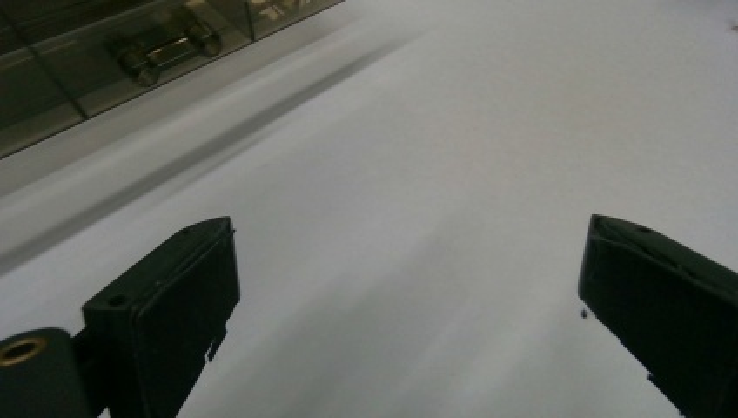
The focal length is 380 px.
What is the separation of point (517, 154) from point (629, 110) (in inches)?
3.00

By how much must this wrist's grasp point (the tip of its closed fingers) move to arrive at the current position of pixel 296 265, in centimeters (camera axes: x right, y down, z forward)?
(-3.7, 1.5, 3.1)

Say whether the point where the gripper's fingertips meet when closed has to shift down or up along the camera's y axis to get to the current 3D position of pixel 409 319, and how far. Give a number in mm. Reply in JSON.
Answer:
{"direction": "down", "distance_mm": 33}

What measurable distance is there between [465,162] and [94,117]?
17.9 cm

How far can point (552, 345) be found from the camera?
130mm

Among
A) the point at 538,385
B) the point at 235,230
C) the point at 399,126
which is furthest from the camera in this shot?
the point at 399,126

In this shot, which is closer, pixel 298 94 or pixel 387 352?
pixel 387 352

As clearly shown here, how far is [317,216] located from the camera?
6.11 inches

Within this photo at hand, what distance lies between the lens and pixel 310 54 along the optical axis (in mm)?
213

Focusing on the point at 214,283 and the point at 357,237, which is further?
the point at 357,237

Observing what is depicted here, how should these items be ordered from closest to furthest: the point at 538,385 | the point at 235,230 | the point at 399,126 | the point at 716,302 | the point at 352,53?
1. the point at 716,302
2. the point at 538,385
3. the point at 235,230
4. the point at 399,126
5. the point at 352,53

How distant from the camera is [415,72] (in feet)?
0.69

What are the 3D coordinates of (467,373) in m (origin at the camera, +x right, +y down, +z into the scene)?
(0.033, 0.055, 0.125)

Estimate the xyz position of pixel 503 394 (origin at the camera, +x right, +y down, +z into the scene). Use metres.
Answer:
(0.044, 0.060, 0.121)

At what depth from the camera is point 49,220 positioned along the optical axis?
14.9cm

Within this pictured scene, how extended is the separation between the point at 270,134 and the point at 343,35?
0.09 meters

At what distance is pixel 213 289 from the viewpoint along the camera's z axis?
0.08 meters

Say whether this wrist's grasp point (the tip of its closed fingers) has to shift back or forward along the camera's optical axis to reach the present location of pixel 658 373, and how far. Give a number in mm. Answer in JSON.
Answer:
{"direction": "back", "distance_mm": 41}

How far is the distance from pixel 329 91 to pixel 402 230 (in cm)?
8.9

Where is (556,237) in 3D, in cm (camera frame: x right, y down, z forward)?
(7.8, 1.2, 15.4)

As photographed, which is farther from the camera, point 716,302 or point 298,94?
point 298,94

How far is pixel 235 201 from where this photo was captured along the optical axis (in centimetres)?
15.8

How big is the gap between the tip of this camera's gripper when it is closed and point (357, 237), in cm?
4.1

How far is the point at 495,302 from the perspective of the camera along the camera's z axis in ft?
0.45

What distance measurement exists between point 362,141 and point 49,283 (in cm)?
13.4

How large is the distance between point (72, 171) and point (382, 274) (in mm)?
142

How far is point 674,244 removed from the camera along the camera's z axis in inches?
2.86
